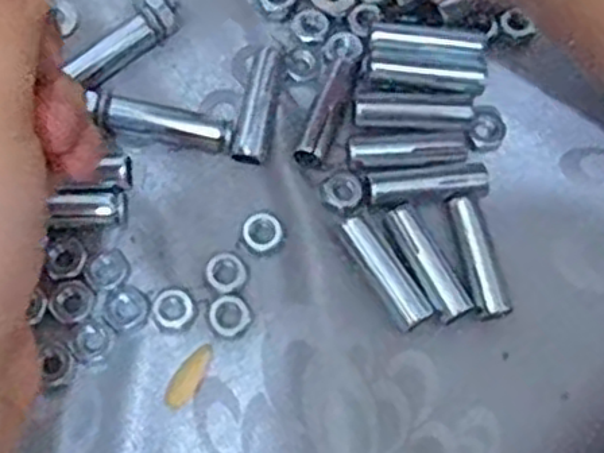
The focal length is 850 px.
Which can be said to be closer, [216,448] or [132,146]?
[216,448]

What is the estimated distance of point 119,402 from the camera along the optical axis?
0.254 meters

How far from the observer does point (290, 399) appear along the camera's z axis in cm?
25.4

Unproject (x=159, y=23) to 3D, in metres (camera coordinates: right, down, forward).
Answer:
(-0.048, -0.069, 0.287)

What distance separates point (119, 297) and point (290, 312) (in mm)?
54

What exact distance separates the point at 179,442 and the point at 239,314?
0.042m

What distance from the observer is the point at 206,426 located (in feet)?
0.827

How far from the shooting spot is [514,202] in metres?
0.281

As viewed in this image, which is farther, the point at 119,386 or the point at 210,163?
the point at 210,163

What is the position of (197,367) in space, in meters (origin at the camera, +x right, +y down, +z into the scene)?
(-0.032, 0.043, 0.258)

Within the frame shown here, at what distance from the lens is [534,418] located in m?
0.261

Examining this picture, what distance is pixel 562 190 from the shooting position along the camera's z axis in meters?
0.285

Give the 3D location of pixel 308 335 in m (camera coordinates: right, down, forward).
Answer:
(0.002, 0.033, 0.261)

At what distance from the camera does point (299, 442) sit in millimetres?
250

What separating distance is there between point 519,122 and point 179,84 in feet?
0.387

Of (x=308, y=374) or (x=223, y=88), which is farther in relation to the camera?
(x=223, y=88)

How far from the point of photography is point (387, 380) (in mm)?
258

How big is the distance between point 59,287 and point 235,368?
6.0 centimetres

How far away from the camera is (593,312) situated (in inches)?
10.73

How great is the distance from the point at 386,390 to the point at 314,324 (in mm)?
29

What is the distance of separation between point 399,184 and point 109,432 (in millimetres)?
119
